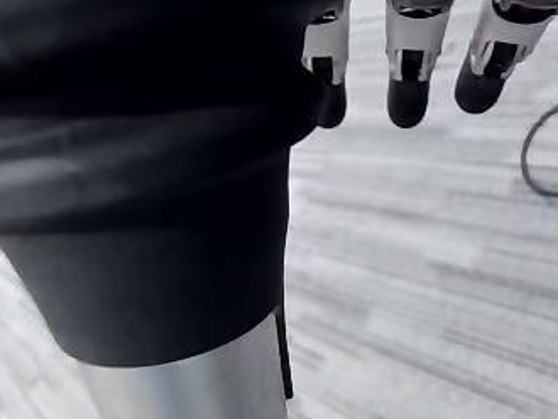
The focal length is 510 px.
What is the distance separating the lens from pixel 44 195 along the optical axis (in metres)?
0.054

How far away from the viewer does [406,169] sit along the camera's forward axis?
0.823 m

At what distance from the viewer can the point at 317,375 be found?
70.3 centimetres

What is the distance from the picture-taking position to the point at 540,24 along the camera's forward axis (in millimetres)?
146

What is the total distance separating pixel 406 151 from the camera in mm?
850

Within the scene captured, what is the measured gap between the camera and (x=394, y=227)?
2.511ft

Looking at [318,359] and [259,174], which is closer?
[259,174]

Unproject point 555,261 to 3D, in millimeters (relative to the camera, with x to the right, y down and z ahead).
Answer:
(315, 59, 560)

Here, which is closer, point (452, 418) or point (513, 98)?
point (452, 418)

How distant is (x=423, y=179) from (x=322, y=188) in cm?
21.9

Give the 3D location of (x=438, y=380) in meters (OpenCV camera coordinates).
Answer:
(0.185, 0.198, 0.573)

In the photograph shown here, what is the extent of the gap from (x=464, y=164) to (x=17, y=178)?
75.5 centimetres

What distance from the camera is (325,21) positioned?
5.53 inches

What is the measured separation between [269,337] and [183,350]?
14mm

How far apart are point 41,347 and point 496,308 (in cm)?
112.2

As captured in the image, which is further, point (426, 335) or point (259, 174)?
point (426, 335)

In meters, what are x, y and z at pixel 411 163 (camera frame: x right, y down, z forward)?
(0.217, -0.076, 0.825)

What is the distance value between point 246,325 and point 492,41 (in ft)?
0.424

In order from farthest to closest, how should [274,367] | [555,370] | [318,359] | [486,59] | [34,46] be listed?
[318,359] → [555,370] → [486,59] → [274,367] → [34,46]

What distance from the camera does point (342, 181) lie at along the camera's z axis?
922mm

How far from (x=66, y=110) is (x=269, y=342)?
0.041 meters

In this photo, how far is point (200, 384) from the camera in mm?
67

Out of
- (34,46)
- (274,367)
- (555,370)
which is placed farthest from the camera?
(555,370)
